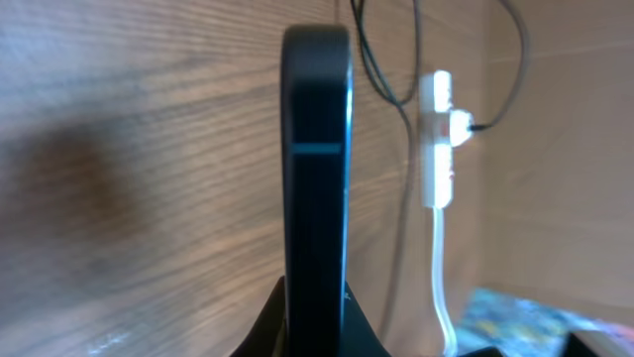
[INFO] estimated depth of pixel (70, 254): 15 centimetres
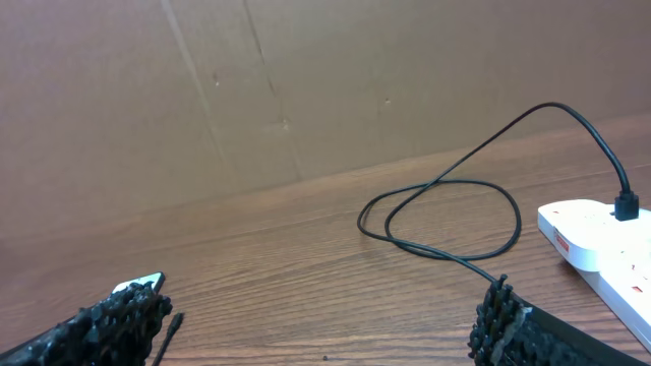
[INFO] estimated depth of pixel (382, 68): 55 centimetres
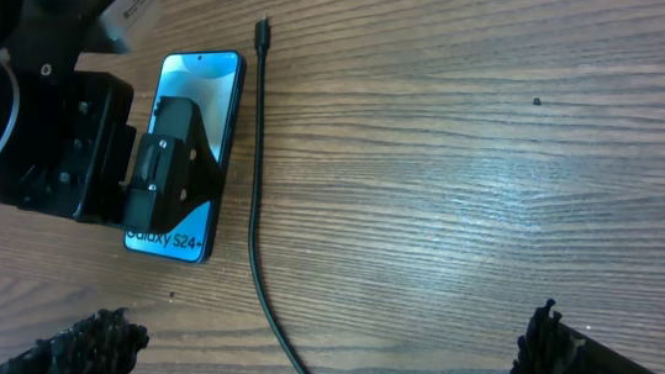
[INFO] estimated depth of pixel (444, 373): 22 centimetres
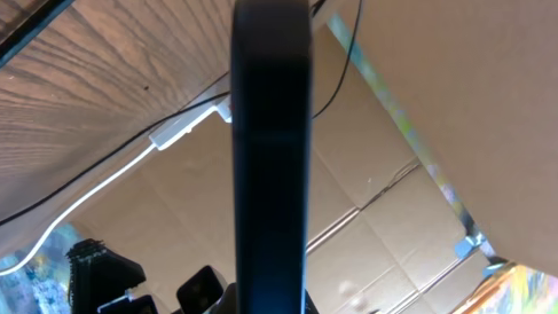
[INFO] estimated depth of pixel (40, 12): 11 centimetres
